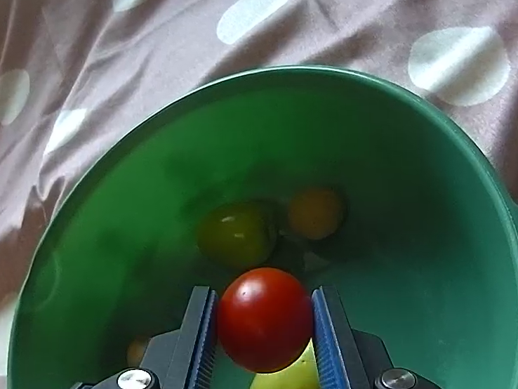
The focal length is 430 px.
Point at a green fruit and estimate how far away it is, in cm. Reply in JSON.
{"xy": [237, 236], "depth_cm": 20.3}
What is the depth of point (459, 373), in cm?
13.7
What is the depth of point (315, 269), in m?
0.201
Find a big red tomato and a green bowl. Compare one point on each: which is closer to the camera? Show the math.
Big red tomato: at (264, 319), depth ~ 10.9 cm
Green bowl: at (436, 265), depth ~ 16.2 cm
Depths: 10.9 < 16.2
Answer: big red tomato
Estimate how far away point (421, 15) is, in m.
0.259
